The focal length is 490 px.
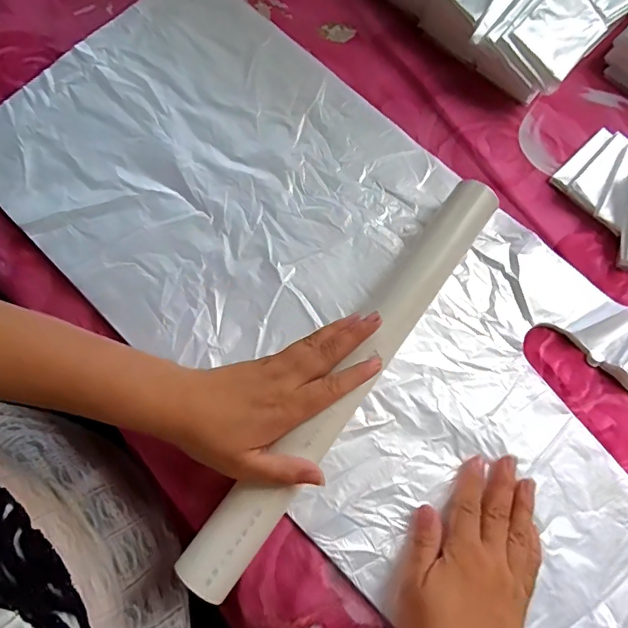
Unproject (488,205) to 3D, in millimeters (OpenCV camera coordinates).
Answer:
(143, -89, 402)

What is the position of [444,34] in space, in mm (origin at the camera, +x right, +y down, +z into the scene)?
(124, -267, 463)

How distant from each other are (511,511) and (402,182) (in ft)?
0.910

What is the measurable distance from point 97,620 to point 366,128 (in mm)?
429

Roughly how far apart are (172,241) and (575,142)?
38.1 centimetres

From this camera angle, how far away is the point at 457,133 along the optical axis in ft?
1.491

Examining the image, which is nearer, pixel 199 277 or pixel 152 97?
pixel 199 277

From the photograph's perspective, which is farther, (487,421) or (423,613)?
(487,421)

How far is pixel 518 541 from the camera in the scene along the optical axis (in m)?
0.339

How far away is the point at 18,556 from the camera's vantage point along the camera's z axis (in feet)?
0.821

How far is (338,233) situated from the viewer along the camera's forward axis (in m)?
0.420

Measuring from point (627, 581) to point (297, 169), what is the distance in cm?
40.3

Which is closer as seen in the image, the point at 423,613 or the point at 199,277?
the point at 423,613

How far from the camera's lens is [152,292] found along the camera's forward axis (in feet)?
1.304

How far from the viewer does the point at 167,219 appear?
1.373 feet

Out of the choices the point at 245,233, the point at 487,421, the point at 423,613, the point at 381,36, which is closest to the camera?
the point at 423,613

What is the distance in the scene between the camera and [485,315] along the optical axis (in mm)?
404

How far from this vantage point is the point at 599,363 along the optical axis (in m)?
0.397

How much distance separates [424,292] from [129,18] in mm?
384

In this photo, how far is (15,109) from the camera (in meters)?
0.431

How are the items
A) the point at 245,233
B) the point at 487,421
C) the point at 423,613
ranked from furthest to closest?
1. the point at 245,233
2. the point at 487,421
3. the point at 423,613

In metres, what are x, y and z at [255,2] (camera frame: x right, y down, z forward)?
(-0.059, -0.310, 0.484)

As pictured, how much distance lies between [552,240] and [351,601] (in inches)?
13.01
